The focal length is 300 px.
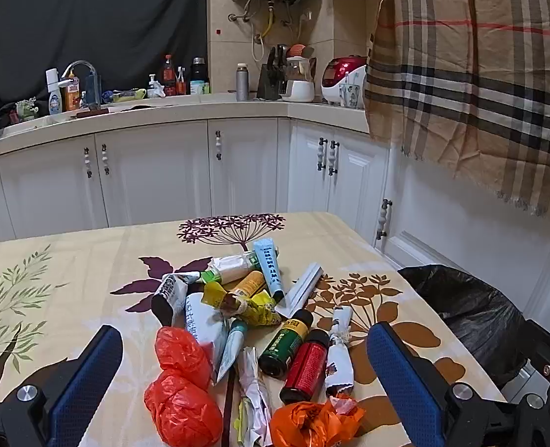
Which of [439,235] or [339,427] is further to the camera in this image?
[439,235]

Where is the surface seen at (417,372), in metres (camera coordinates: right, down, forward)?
(0.046, 0.045, 0.078)

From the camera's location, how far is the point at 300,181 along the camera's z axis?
4.075 ft

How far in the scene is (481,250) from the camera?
1.735 ft

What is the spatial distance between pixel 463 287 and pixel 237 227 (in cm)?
43.5

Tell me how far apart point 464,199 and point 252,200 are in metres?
0.909

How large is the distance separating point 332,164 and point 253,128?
0.389m

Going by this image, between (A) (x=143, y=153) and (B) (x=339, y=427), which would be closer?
(B) (x=339, y=427)

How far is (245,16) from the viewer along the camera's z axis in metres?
1.428

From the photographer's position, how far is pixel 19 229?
903 millimetres

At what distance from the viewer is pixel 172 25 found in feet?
4.493

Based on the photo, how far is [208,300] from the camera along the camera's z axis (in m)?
0.230

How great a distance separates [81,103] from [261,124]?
1.005 metres

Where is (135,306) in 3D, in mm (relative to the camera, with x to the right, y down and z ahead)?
(-143, 86, 281)

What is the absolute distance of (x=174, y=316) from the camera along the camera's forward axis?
0.779ft

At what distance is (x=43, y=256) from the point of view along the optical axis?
1.170 feet

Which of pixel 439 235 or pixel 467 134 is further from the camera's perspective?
pixel 439 235

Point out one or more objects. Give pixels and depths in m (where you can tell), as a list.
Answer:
- green bottle (284, 340): 0.226 m
- red bottle (306, 372): 0.197 m
- orange bag (311, 426): 0.154 m
- floral tablecloth (17, 298): 0.260 m
- plaid cloth (500, 61)
